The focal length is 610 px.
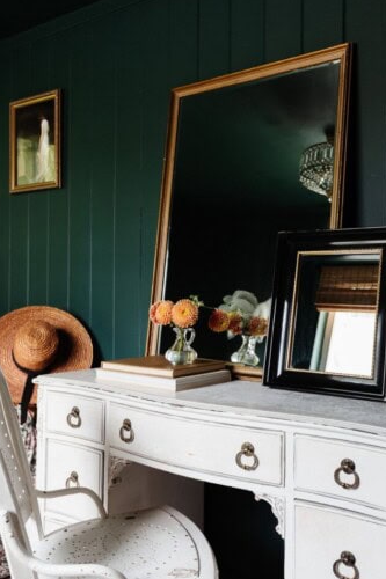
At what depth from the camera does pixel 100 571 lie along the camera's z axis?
4.53 ft

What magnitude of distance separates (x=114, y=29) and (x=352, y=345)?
6.23ft

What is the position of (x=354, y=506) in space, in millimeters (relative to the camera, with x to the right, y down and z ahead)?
(383, 517, 1452)

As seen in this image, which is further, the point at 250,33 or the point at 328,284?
the point at 250,33

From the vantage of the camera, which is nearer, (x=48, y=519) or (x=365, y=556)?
(x=365, y=556)

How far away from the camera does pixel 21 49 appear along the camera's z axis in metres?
3.29

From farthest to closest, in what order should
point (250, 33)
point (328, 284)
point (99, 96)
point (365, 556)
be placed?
1. point (99, 96)
2. point (250, 33)
3. point (328, 284)
4. point (365, 556)

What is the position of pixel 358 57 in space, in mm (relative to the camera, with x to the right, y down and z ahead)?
(557, -781, 2041)

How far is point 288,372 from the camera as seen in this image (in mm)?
1911

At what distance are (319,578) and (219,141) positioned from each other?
1556mm

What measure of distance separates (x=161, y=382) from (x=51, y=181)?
1551mm

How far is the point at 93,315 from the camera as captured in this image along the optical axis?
290 cm

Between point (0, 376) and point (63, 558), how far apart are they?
1.69 feet

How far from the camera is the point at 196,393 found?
189 cm

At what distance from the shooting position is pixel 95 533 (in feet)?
5.71

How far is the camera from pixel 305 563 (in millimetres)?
1529

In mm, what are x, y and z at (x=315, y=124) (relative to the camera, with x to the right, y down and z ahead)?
(420, -565, 2083)

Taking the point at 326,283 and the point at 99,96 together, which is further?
the point at 99,96

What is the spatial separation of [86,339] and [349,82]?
1.61 m

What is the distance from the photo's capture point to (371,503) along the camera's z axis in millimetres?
1423

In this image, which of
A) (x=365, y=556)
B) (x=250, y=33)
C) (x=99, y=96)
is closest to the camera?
(x=365, y=556)

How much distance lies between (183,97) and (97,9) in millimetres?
795

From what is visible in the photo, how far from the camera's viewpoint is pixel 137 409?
1.87 m
